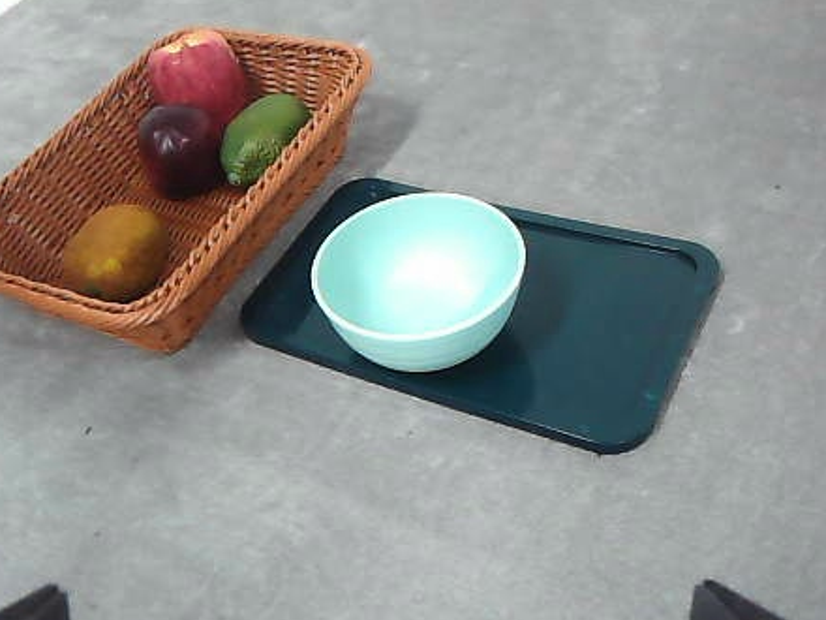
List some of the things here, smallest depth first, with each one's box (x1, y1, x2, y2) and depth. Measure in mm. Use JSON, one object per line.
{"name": "dark green tray", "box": [242, 178, 721, 453], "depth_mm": 483}
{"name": "mint green bowl", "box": [312, 192, 526, 372], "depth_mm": 517}
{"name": "green avocado", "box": [220, 94, 312, 186], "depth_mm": 577}
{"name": "red apple", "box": [146, 28, 248, 133], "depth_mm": 616}

